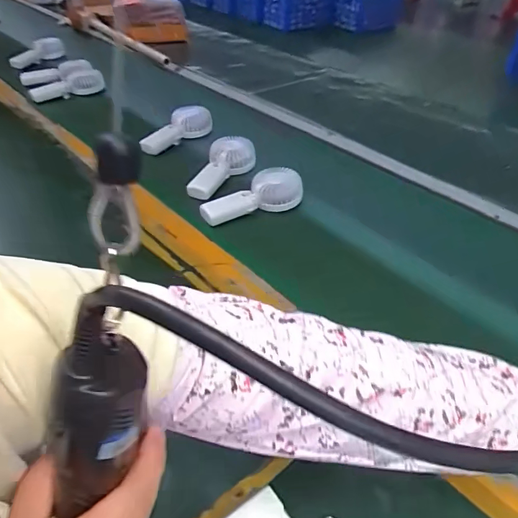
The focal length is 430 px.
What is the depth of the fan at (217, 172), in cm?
83.2
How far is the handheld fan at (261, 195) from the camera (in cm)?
75.2
